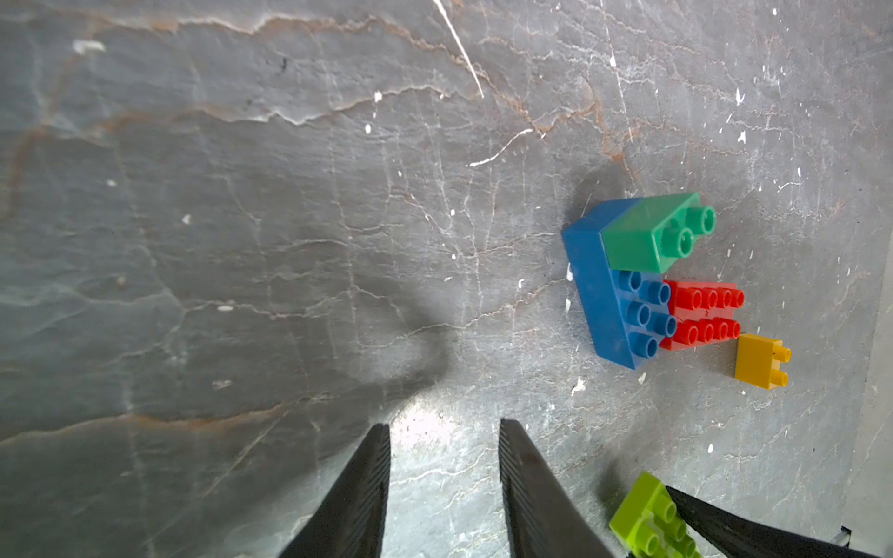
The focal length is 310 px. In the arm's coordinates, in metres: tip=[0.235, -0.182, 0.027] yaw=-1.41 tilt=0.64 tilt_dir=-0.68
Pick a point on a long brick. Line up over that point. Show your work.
Long brick: pixel (603, 299)
Going straight down, the gripper lands at: (421, 416)
Offset right in the image ≈ 0.079 m
Offset up in the image ≈ 0.036 m
Image right, in the arm's axes = (cos(yaw), sin(yaw)) = (cos(-1.41), sin(-1.41)) = (0.160, -0.987)
Image up, in the arm's axes = (-sin(yaw), cos(yaw)) = (0.987, 0.160)
Move = offset right · image right + offset up · image up = 0.079 · (0.160, -0.987) + 0.036 · (0.987, 0.160) = (0.048, -0.072) m
New position = tip + move = (0.235, -0.182) + (0.048, -0.072) = (0.283, -0.254) m
Length of the move = √(0.048² + (-0.072)²) = 0.087 m
Already lined up (within 0.02 m)? 0.087 ≥ 0.02, so no
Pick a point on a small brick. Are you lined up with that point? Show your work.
Small brick: pixel (650, 236)
Going straight down, the gripper lands at: (421, 416)
Offset right in the image ≈ 0.066 m
Offset up in the image ≈ 0.059 m
Image right, in the arm's axes = (cos(yaw), sin(yaw)) = (cos(-1.41), sin(-1.41)) = (0.160, -0.987)
Image up, in the arm's axes = (-sin(yaw), cos(yaw)) = (0.987, 0.160)
Move = offset right · image right + offset up · image up = 0.066 · (0.160, -0.987) + 0.059 · (0.987, 0.160) = (0.069, -0.056) m
New position = tip + move = (0.235, -0.182) + (0.069, -0.056) = (0.304, -0.238) m
Length of the move = √(0.069² + (-0.056)²) = 0.089 m
Lined up (within 0.02 m)? 0.089 ≥ 0.02, so no
